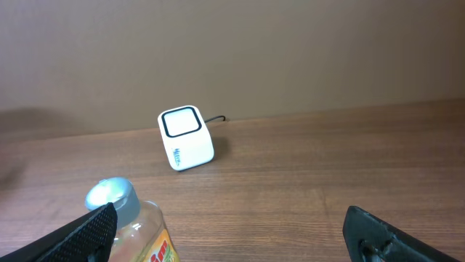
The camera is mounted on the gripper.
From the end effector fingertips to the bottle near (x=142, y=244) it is 10.8 cm.
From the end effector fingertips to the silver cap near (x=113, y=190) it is 10.3 cm.
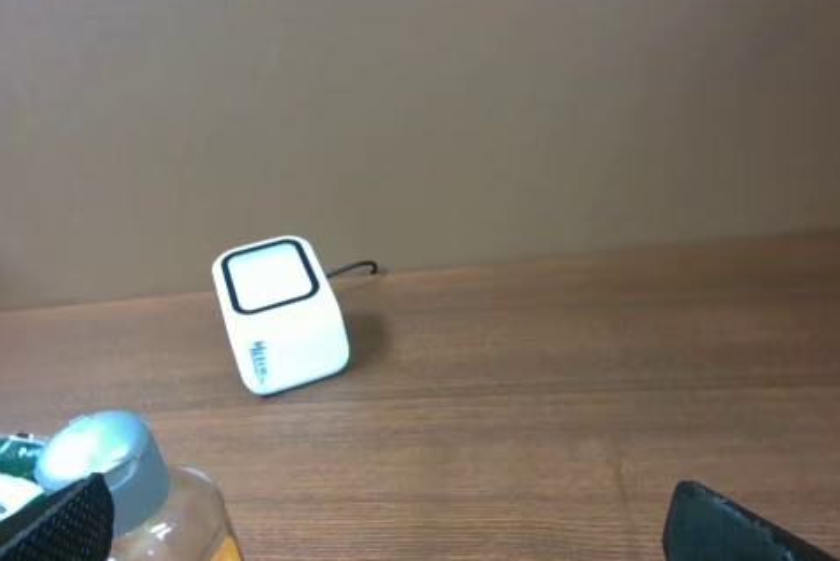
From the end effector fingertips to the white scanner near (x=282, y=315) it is 36.7 cm.
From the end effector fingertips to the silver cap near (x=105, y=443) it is 10.2 cm.
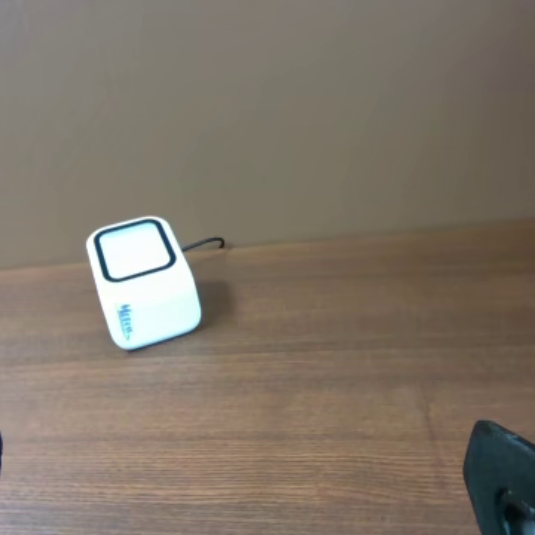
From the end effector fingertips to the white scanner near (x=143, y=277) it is 37.2 cm.
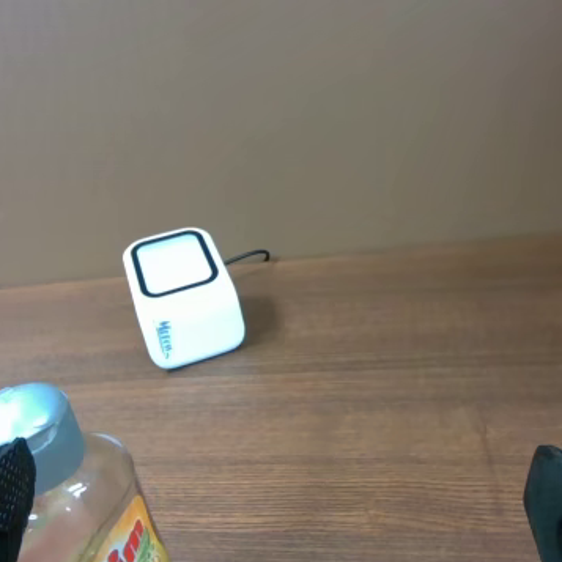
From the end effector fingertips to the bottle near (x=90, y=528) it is 10.8 cm.
